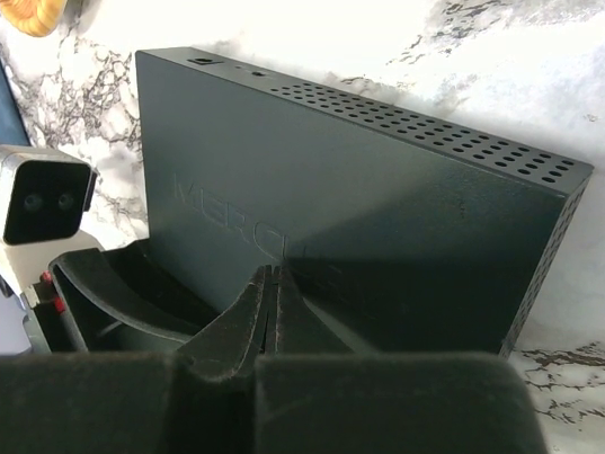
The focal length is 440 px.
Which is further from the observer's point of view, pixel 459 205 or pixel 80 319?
pixel 80 319

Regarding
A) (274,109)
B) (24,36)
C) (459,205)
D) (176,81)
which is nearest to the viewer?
(459,205)

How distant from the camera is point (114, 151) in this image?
0.877 feet

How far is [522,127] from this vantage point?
11.0cm

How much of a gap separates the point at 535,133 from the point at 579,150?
0.034 ft

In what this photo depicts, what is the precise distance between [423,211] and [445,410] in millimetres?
80

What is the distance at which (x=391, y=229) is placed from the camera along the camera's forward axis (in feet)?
0.377

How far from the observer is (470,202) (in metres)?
0.099

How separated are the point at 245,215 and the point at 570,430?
0.118m

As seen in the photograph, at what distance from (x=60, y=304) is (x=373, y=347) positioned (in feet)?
0.452

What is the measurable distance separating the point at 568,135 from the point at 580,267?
33mm

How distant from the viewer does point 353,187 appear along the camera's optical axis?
0.389ft

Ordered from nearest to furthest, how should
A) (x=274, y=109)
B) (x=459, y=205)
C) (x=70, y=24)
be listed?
1. (x=459, y=205)
2. (x=274, y=109)
3. (x=70, y=24)

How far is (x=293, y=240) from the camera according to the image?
0.466 feet

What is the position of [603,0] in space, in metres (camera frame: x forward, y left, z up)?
(0.091, -0.062, 0.047)

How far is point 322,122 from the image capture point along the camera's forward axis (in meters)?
0.118

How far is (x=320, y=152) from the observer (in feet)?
0.400

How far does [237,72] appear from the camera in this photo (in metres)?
0.146

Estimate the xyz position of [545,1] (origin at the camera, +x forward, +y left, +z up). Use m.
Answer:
(0.098, -0.054, 0.050)

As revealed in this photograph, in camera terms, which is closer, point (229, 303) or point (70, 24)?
point (229, 303)

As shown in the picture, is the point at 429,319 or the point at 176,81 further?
the point at 176,81

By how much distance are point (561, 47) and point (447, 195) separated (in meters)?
0.041

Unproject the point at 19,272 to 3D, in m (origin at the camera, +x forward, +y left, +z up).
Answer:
(0.194, 0.127, -0.020)
